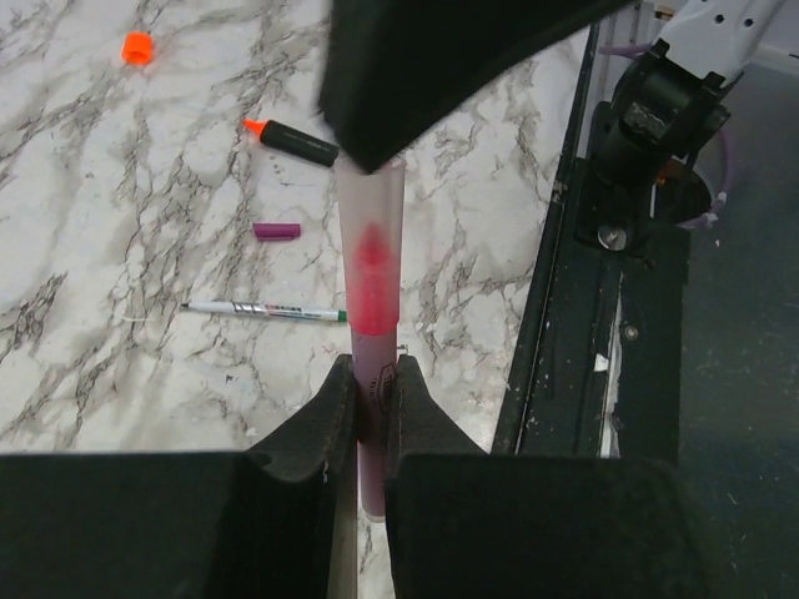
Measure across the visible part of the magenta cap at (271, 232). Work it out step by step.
Physical span ≈ 4.0 cm
Opposite edges: (254, 232), (300, 232)
Span in the image = 300 - 254 = 46 px
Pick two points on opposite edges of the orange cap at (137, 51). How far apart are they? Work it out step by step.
Physical span ≈ 3.4 cm
Opposite edges: (137, 31), (137, 64)
Span in the image = 64 - 31 = 33 px
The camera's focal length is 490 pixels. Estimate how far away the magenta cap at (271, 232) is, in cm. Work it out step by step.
Depth = focal length × physical span / span in the image = 490 × 4.0 / 46 = 42.6 cm
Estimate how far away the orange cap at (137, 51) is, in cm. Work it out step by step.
Depth = focal length × physical span / span in the image = 490 × 3.4 / 33 = 50.5 cm
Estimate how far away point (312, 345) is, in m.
0.401
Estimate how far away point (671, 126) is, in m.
0.396
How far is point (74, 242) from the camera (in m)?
0.418
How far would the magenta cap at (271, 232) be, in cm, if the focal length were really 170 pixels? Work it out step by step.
Depth = focal length × physical span / span in the image = 170 × 4.0 / 46 = 14.8 cm
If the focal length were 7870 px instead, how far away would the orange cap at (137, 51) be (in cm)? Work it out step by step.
Depth = focal length × physical span / span in the image = 7870 × 3.4 / 33 = 810.8 cm
